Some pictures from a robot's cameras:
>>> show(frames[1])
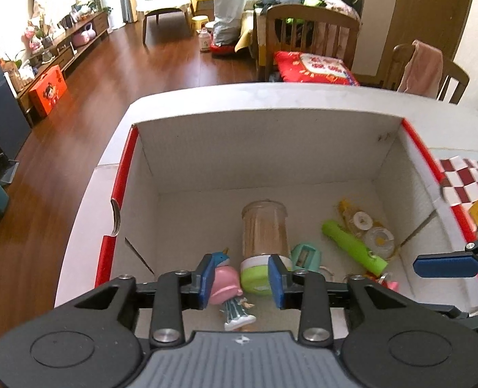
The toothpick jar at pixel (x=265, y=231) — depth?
22 centimetres
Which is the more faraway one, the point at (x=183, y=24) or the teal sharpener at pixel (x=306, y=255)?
the point at (x=183, y=24)
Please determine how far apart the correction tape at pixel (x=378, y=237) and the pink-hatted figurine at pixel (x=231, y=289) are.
17 centimetres
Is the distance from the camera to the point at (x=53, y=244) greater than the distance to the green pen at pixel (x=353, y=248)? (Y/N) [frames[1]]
Y
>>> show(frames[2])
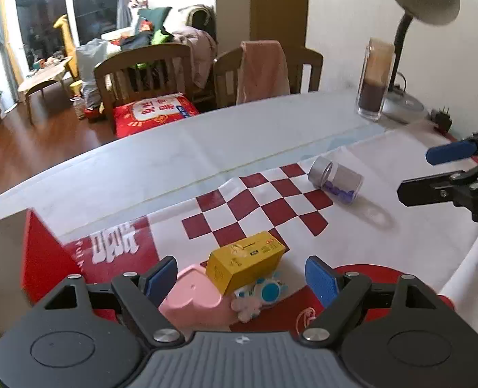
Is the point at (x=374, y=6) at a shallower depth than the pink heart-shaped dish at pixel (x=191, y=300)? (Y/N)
N
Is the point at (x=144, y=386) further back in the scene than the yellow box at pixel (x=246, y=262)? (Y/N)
N
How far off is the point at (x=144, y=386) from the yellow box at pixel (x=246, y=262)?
18 centimetres
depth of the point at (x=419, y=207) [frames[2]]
31 centimetres
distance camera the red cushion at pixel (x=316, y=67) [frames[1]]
91 centimetres
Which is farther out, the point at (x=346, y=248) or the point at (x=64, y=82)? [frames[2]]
the point at (x=64, y=82)
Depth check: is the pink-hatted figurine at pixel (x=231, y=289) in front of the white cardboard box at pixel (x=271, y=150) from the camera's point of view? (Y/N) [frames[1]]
Y
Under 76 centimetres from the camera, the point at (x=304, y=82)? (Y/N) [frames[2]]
N
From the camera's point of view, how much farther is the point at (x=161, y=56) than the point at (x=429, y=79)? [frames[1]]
154 centimetres
